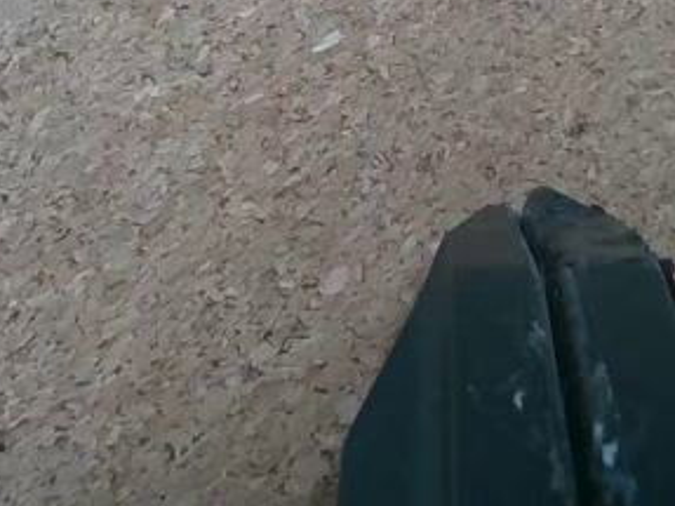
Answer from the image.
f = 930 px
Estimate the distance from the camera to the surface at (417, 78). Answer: Roughly 4.7 inches from the viewpoint.
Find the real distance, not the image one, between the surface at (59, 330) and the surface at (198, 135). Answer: Looks like 1.1 inches.
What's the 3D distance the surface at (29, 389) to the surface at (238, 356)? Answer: Looks like 0.9 inches.
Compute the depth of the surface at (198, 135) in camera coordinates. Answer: The camera is 4.6 inches from the surface at (198, 135).
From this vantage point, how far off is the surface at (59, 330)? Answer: 4.1 inches or so.
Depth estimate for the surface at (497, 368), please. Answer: Around 2.6 inches.
